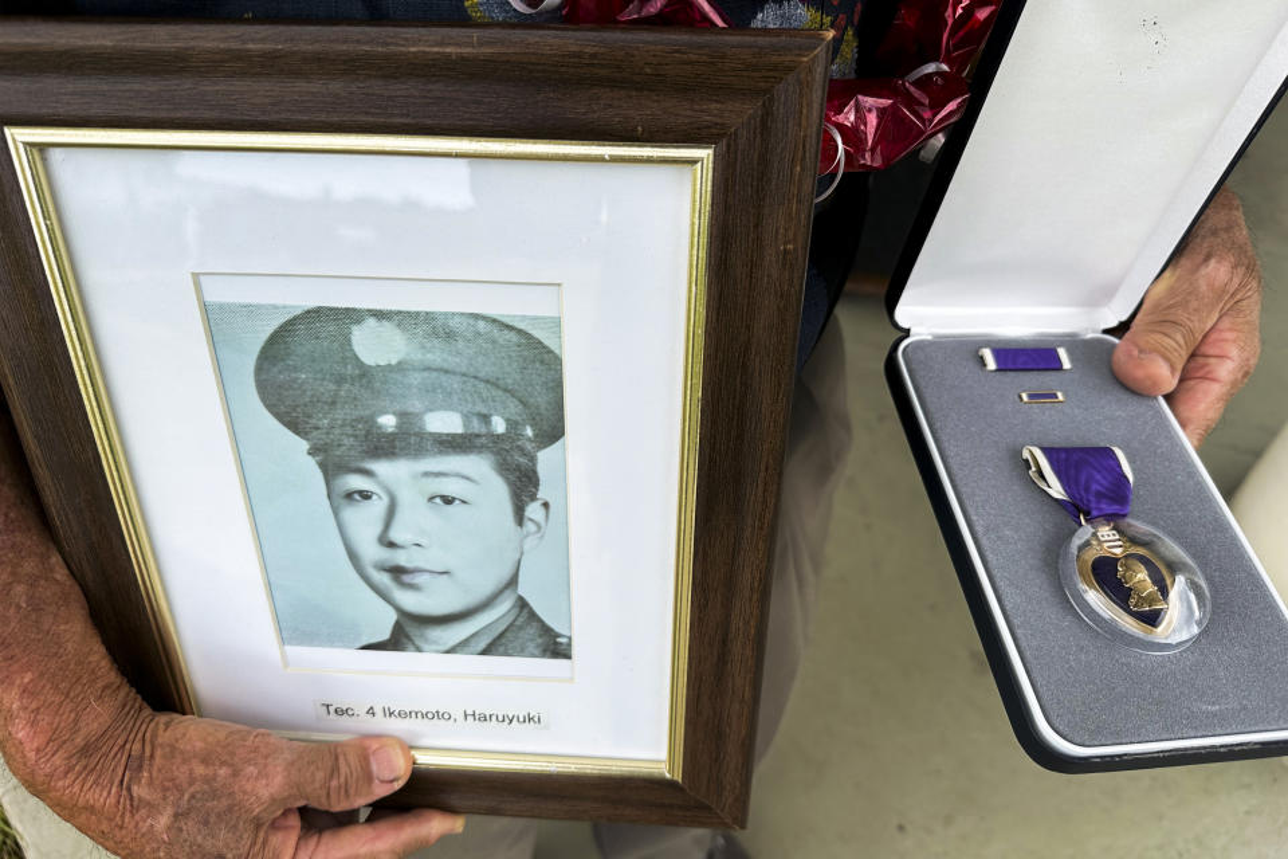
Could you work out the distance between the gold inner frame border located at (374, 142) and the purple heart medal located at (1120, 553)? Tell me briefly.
roughly 25.9 centimetres
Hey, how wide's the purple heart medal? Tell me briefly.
Best guess: 3.5 centimetres.
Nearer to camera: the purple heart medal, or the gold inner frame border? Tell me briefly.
Should be the gold inner frame border.
